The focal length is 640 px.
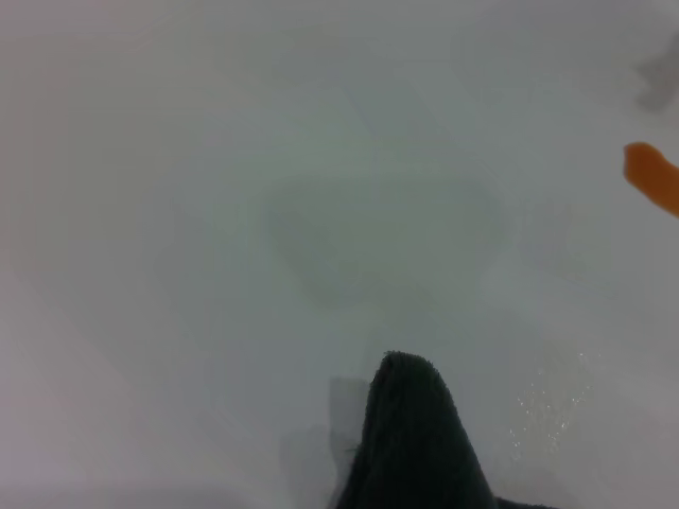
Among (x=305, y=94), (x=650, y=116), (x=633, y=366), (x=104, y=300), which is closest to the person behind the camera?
(x=104, y=300)

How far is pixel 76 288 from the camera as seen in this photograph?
0.734 ft

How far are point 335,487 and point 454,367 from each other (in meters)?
0.06

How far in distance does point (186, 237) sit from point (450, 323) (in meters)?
0.11

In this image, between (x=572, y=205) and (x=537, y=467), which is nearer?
(x=537, y=467)

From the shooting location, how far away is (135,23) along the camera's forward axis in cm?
30.0

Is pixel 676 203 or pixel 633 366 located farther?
pixel 676 203

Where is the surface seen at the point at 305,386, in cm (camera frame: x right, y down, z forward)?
(-0.9, 4.5, 22.3)

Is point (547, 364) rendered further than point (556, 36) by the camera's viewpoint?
No

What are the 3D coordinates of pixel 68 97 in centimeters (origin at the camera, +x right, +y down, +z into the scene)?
(-10.8, -6.6, 26.8)

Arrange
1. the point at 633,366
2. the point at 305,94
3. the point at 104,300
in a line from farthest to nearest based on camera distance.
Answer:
the point at 305,94 → the point at 633,366 → the point at 104,300

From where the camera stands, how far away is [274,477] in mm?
205

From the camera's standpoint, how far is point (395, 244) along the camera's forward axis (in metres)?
0.27

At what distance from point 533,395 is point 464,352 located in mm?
29

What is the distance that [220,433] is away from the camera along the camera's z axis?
0.683 ft

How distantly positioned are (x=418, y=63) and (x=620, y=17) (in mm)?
157

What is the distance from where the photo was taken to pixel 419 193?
0.932 feet

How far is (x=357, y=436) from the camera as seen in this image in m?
0.22

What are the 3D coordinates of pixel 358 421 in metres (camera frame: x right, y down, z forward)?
(0.009, 0.056, 0.220)

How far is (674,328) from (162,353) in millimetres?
209

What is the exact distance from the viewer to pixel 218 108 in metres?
0.28

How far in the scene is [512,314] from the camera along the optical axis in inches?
10.24

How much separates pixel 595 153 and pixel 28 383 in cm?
27.3
